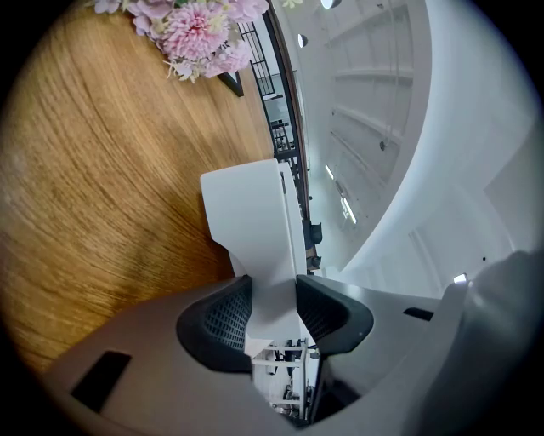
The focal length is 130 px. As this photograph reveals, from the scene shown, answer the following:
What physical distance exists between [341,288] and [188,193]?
0.129 m

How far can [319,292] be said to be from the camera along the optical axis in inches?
2.67

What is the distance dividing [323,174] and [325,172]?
0.156 m

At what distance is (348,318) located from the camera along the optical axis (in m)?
0.044

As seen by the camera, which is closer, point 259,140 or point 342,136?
point 259,140

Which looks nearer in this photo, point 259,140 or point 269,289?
point 269,289

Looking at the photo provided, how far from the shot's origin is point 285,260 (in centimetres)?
9.5

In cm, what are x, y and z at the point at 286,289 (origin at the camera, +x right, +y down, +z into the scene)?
(1.1, 6.0, 9.7)

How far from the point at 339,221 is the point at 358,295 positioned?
5511 millimetres

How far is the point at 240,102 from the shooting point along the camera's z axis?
0.242 metres

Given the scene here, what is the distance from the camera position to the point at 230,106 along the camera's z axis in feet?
0.624

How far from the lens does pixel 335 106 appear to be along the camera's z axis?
141.25 inches

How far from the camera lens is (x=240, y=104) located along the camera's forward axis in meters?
0.248

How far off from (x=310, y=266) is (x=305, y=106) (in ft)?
16.964

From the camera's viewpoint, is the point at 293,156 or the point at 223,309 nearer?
the point at 223,309

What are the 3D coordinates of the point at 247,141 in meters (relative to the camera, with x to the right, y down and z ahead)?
(-0.057, -0.171, 0.270)

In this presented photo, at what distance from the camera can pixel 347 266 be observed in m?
3.622

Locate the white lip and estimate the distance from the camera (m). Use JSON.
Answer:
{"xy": [252, 213], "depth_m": 0.094}
